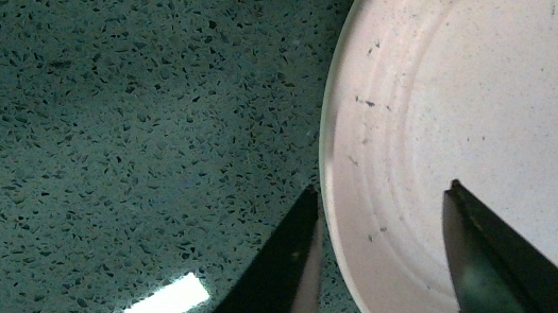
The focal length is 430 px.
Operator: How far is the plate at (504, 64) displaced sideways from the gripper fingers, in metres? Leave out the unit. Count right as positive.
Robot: 0.056
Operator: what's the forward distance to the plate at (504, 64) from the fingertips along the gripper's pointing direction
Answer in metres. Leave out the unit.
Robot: 0.075
